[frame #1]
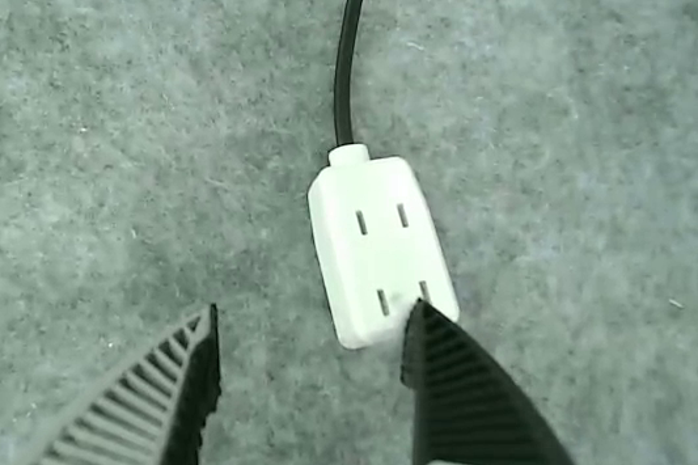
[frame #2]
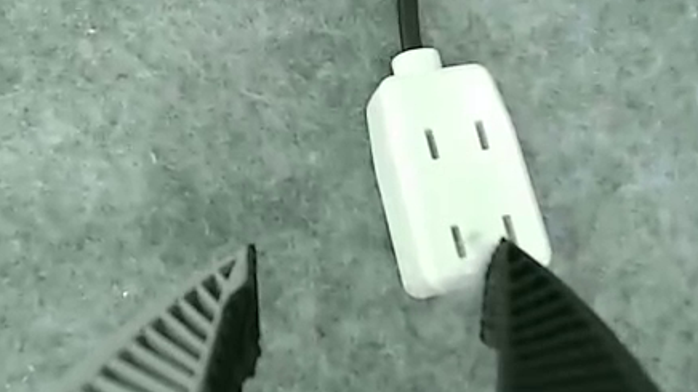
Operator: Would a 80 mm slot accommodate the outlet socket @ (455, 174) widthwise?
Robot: Yep
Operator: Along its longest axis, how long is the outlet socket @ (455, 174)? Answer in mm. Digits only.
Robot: 55
